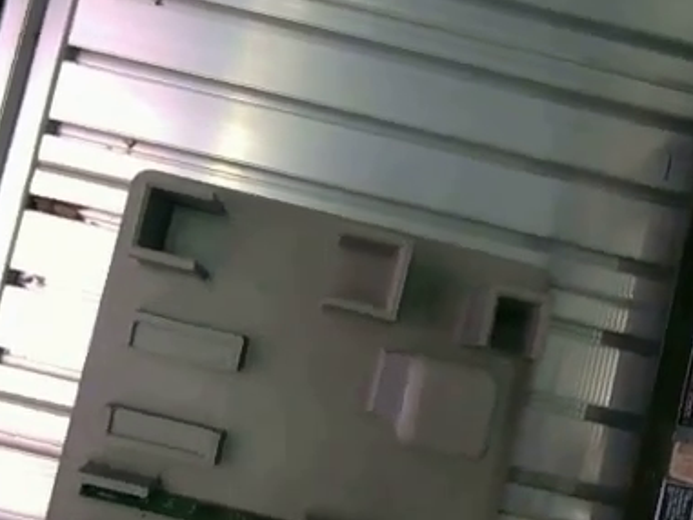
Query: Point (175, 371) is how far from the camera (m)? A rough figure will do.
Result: 0.35
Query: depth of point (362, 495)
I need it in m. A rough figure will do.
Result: 0.35
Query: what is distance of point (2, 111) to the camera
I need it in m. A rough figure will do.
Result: 0.36
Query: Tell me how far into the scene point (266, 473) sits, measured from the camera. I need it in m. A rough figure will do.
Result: 0.35
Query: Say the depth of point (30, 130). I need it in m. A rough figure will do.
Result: 0.36
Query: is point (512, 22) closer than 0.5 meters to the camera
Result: Yes
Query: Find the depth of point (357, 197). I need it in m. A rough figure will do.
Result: 0.37
